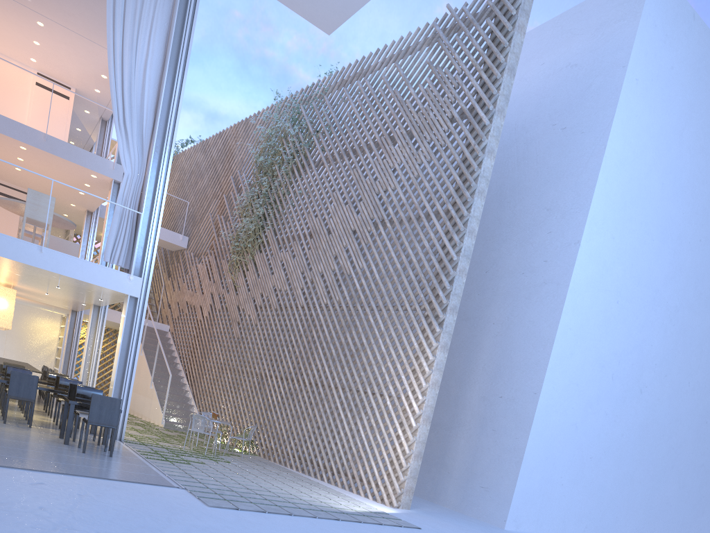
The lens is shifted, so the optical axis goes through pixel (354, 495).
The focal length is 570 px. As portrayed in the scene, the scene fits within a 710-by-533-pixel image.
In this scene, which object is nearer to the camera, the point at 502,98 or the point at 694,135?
the point at 502,98

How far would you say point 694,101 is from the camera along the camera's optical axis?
16.7 ft

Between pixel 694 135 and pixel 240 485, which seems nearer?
pixel 240 485

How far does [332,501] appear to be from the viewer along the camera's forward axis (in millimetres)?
4320

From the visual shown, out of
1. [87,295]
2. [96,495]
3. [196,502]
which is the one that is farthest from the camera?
[87,295]

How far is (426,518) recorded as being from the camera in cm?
462

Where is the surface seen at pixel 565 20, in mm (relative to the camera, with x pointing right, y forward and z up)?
(1892, 5129, 4272)

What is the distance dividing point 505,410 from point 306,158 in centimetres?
370

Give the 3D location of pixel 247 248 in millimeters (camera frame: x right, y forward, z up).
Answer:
(-1327, 7022, 3050)

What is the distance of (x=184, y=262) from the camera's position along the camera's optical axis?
28.4ft

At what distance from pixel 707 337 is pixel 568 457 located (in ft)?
7.73

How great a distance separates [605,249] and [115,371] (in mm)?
4341

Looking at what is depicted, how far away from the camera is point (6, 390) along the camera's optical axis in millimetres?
4887

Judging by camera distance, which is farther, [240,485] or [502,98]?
[502,98]

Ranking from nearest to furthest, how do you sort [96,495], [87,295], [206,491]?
[96,495]
[206,491]
[87,295]

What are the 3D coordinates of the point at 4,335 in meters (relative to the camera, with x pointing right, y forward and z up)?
(-5.57, 9.07, 2.55)

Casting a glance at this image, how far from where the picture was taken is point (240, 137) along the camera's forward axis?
7615 mm

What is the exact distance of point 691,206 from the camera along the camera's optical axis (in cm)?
542

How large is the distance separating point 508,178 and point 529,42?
129cm

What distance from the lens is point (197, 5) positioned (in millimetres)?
4573

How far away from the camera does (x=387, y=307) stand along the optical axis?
201 inches

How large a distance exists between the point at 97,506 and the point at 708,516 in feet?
23.3

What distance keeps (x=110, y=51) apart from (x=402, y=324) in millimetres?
3588
